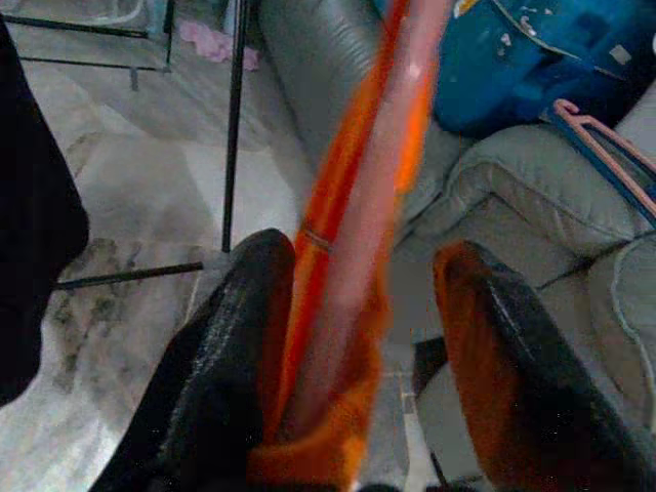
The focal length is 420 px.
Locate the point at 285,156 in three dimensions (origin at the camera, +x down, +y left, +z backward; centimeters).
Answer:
(-24.1, 12.5, -114.9)

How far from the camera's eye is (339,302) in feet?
0.299

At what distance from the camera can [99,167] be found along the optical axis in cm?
91.7

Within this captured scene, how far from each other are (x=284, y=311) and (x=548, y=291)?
620 mm

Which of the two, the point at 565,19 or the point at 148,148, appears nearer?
the point at 565,19

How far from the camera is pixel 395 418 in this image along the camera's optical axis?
86.3 centimetres

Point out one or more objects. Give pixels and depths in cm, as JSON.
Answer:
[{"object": "grey sofa", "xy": [533, 196], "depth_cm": 58.7}, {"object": "blue bag", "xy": [533, 51], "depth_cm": 60.7}]

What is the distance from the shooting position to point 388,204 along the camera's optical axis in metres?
0.100

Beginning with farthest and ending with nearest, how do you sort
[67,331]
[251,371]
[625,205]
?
[67,331] → [625,205] → [251,371]

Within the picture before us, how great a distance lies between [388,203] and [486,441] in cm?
5.4

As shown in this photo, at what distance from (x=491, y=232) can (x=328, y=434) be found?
0.646 m

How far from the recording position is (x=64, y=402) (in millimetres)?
671

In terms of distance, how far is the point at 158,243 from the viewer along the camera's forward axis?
34.70 inches

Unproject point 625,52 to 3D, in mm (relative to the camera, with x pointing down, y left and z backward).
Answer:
(-297, -459, -643)

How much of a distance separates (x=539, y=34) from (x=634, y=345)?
1.431 feet

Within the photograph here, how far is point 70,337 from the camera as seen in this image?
0.724 meters

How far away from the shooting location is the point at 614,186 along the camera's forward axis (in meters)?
0.527

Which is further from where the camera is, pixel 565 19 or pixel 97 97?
pixel 97 97
